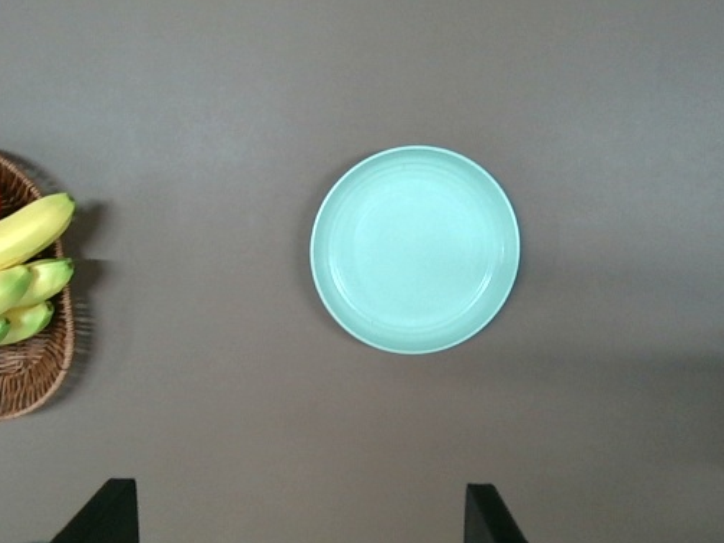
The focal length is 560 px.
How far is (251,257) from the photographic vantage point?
561 millimetres

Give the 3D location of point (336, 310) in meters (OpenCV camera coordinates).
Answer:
(-0.026, 0.039, 0.547)

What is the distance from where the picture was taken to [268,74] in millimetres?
536

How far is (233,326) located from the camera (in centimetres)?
57.1

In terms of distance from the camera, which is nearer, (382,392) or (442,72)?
(442,72)

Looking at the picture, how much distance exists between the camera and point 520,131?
21.55 inches

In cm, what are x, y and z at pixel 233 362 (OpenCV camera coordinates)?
(-13.5, 9.5, 57.6)

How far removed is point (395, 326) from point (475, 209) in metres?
0.138

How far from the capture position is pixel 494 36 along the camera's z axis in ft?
1.756

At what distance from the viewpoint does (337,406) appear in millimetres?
584

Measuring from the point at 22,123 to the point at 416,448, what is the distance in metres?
0.519

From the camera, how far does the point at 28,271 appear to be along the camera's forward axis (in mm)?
488

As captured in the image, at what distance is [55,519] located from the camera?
0.600m

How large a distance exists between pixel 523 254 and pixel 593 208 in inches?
3.15

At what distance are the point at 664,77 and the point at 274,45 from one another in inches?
14.42

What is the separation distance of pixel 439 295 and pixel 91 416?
39.4 cm

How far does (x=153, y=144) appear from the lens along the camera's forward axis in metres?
0.543

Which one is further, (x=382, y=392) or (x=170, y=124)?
(x=382, y=392)

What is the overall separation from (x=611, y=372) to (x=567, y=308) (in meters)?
0.083

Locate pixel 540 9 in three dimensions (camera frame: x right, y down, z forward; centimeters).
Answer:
(16.4, -24.0, 53.2)
